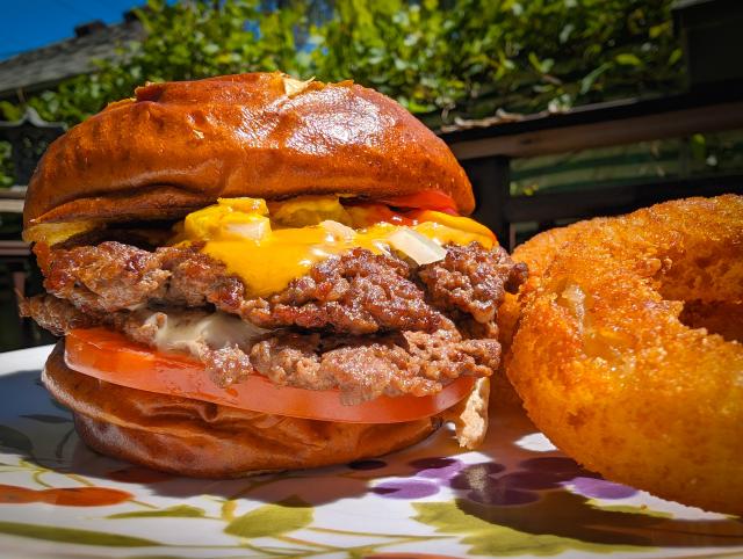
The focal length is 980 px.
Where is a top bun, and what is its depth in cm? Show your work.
Location: (239, 149)
Opposite edges: (41, 162), (438, 138)
Size in pixels = √((438 − 41)² + (162 − 138)²) = 398 px
Physical size ≈ 9.4 cm
Distance = focal length × physical size / size in pixels = 980 × 9.4 / 398 = 23.1 cm
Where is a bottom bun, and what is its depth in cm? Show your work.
Location: (213, 429)
Opposite edges: (52, 394), (425, 436)
Size in pixels = √((425 − 52)² + (436 − 394)²) = 375 px
Physical size ≈ 8.7 cm
Distance = focal length × physical size / size in pixels = 980 × 8.7 / 375 = 22.7 cm
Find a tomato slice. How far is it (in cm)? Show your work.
Location: (243, 394)
Opposite edges: (65, 356), (462, 398)
Size in pixels = √((462 − 65)² + (398 − 356)²) = 399 px
Physical size ≈ 8.9 cm
Distance = focal length × physical size / size in pixels = 980 × 8.9 / 399 = 21.9 cm
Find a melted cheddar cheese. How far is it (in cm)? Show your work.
Location: (311, 236)
Opposite edges: (174, 240), (490, 233)
Size in pixels = √((490 − 174)² + (240 − 233)²) = 316 px
Physical size ≈ 7.3 cm
Distance = focal length × physical size / size in pixels = 980 × 7.3 / 316 = 22.6 cm
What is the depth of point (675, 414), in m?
0.194
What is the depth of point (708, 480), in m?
0.191
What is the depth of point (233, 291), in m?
0.216
